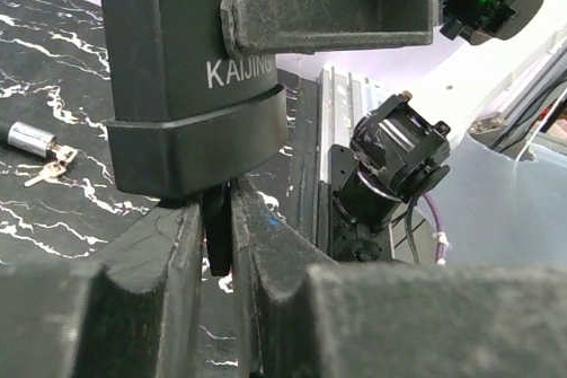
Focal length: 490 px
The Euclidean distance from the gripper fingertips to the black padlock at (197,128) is 48 mm.
